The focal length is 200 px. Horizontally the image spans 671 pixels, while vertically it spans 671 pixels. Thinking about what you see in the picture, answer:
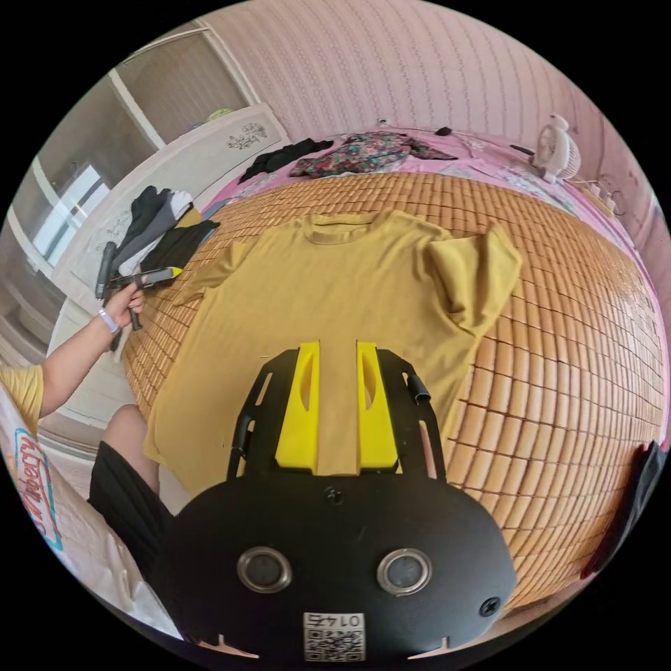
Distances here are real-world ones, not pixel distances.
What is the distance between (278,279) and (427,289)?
0.727 feet

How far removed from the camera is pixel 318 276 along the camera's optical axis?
0.28 m

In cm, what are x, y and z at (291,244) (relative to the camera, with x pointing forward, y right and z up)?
(33.7, -7.6, 18.1)

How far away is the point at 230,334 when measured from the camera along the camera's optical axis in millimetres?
277

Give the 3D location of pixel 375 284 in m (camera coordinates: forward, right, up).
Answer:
(0.240, 0.055, 0.073)

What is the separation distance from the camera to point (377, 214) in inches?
11.92

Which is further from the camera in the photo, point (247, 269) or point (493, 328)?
point (247, 269)

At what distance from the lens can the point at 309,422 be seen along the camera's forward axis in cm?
7.0

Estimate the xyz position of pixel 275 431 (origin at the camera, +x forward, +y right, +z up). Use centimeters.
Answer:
(6.6, -2.1, -3.3)

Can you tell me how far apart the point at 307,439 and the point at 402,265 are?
24.4 centimetres

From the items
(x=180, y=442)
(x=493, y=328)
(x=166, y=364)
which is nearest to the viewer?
(x=493, y=328)

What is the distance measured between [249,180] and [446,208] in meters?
1.10

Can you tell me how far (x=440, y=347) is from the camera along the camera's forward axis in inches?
7.10

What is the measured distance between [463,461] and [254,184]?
1.16m

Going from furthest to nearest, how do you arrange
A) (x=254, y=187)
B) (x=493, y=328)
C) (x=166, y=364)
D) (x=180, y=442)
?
(x=254, y=187)
(x=166, y=364)
(x=180, y=442)
(x=493, y=328)

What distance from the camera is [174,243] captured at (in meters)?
0.45

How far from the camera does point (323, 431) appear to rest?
18.0cm

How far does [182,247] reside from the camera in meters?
0.47

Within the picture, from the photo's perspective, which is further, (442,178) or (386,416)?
(442,178)

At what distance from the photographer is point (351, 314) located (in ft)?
0.75

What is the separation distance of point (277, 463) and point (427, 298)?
0.22m

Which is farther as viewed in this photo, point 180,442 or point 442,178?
point 442,178

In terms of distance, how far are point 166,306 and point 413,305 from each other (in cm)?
59.1
